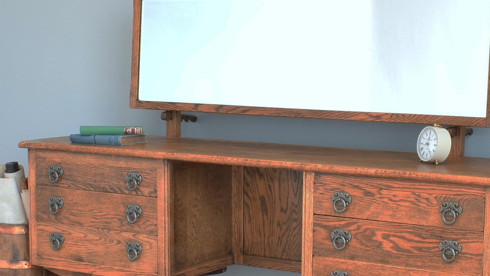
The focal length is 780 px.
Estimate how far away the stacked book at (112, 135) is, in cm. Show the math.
Endpoints: (69, 136), (145, 136)
Physical size ≈ 24.7 cm
Size in the image = 145 − 69 = 76 px
Distance from the camera = focal length × physical size ÷ size in the image = 780 × 24.7 ÷ 76 = 253.5 cm
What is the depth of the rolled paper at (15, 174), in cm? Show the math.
Endpoints: (7, 162), (20, 191)
Physical size ≈ 11.3 cm
Size in the image = √((20 − 7)² + (191 − 162)²) = 32 px
Distance from the camera = focal length × physical size ÷ size in the image = 780 × 11.3 ÷ 32 = 275.4 cm
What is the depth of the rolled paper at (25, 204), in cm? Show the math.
Endpoints: (25, 189), (28, 220)
Physical size ≈ 10.7 cm
Size in the image = √((28 − 25)² + (220 − 189)²) = 31 px
Distance from the camera = focal length × physical size ÷ size in the image = 780 × 10.7 ÷ 31 = 269.2 cm
